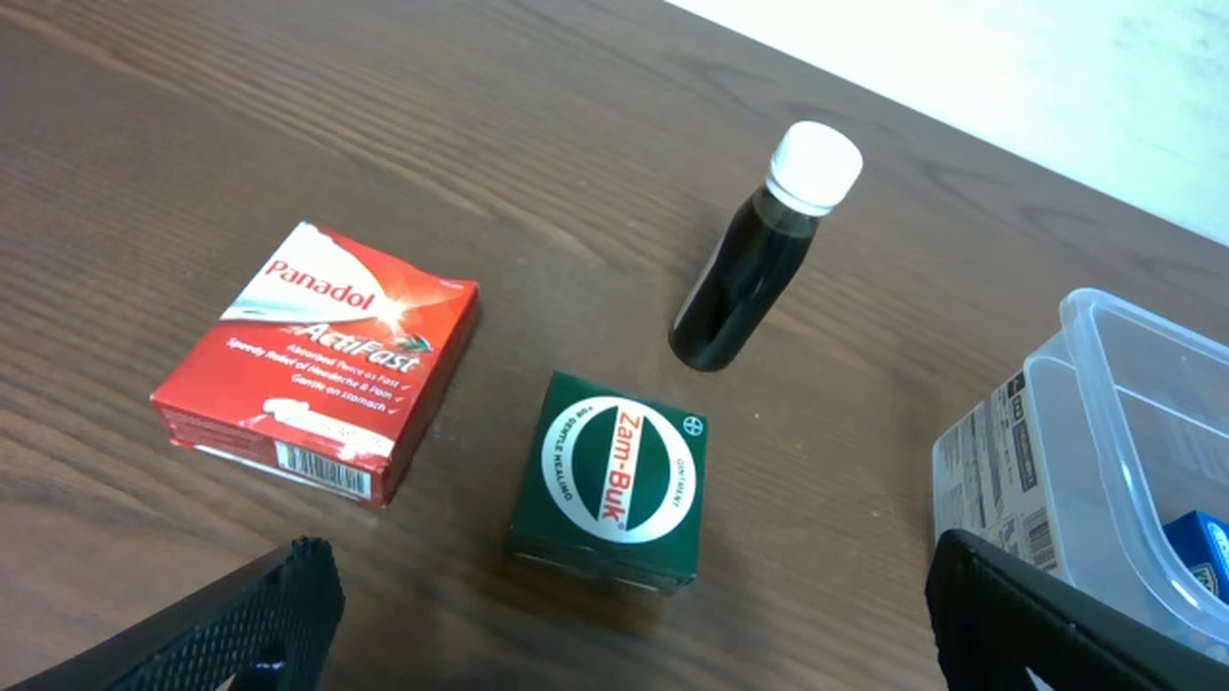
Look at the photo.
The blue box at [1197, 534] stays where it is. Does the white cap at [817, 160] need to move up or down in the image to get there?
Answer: down
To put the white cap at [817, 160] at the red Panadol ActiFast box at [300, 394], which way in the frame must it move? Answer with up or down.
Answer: down
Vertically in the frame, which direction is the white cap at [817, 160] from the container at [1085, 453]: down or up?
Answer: up
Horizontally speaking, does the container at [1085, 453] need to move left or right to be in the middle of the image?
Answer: left
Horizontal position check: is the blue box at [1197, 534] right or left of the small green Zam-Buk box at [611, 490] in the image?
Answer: right
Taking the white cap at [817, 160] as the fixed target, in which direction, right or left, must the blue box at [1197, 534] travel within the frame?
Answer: left
